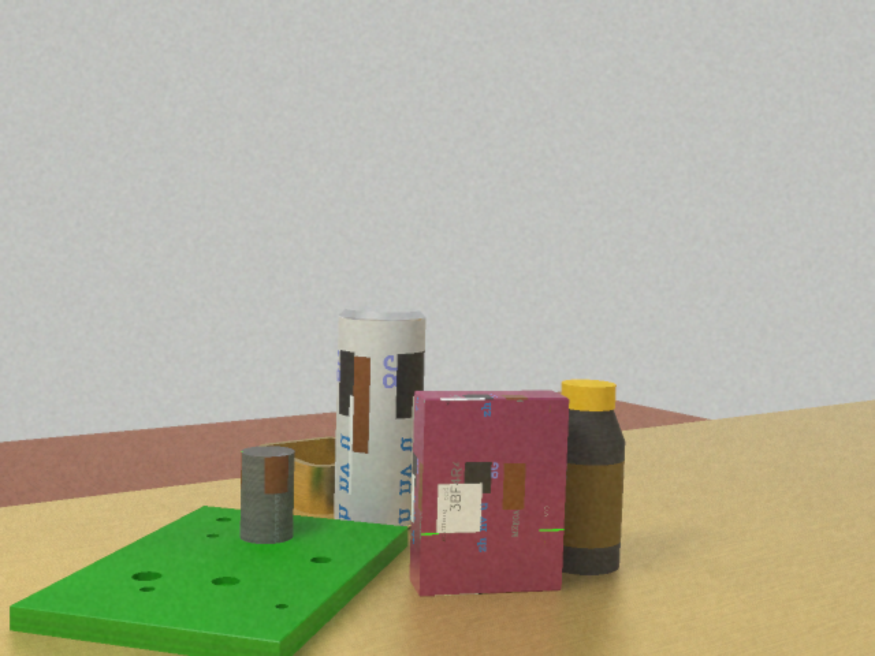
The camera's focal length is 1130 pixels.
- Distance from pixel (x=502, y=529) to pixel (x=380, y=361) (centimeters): 13.9
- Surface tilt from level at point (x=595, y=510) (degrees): 90
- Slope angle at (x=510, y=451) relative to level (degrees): 90
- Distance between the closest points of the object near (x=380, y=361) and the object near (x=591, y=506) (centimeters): 8.8
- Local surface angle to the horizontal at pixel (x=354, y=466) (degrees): 90
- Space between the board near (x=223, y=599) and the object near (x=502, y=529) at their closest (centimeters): 1.9
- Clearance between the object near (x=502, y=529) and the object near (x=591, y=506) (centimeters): 1.1
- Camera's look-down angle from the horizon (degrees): 5
